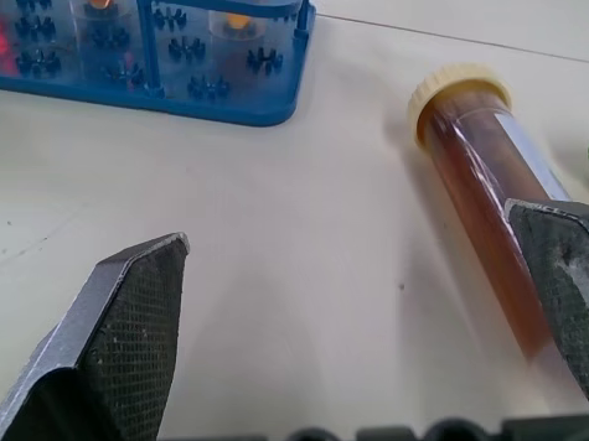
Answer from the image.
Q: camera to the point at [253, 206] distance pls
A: The point at [253, 206] sits about 0.149 m away.
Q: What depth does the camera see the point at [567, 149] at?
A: Around 0.199 m.
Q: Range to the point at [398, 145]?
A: Around 0.189 m.
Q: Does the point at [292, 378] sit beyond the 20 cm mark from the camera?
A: no
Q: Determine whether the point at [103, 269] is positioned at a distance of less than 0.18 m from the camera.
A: yes
